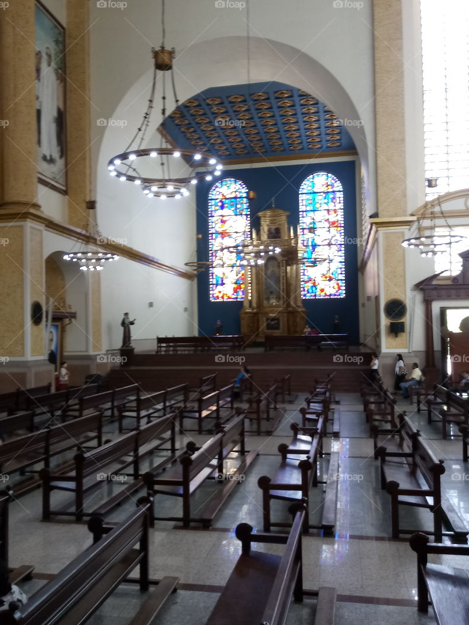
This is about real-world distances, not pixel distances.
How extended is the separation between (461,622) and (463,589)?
1.29 feet

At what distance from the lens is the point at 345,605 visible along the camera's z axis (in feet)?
11.9

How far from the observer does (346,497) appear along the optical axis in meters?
6.09

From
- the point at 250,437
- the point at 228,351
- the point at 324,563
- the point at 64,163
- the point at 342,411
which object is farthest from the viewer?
the point at 228,351

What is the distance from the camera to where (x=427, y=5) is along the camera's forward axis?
17086 mm

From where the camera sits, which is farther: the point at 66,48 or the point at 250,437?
the point at 66,48

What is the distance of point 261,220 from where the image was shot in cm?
2635

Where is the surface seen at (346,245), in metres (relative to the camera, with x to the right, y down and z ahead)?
(5.38, -3.22, 26.79)

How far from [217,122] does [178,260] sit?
669 centimetres

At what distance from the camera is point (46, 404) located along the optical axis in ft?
33.3

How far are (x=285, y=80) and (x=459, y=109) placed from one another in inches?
216

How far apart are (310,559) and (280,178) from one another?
81.0 feet

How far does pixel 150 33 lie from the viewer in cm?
1698

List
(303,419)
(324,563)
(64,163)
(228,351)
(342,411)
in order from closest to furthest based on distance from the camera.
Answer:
(324,563)
(303,419)
(342,411)
(64,163)
(228,351)

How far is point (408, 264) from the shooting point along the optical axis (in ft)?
50.9

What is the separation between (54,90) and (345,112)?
28.6 feet

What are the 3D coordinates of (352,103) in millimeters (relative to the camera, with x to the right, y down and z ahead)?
(3435, -6093, 16337)

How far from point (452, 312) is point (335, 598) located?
41.5 feet

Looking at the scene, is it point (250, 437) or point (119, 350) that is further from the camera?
point (119, 350)

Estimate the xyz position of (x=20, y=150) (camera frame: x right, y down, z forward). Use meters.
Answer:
(-5.27, -3.98, 13.53)

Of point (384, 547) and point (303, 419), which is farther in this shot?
point (303, 419)

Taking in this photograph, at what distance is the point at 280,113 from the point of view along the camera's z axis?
22.5 meters

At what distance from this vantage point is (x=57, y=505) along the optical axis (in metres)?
5.74
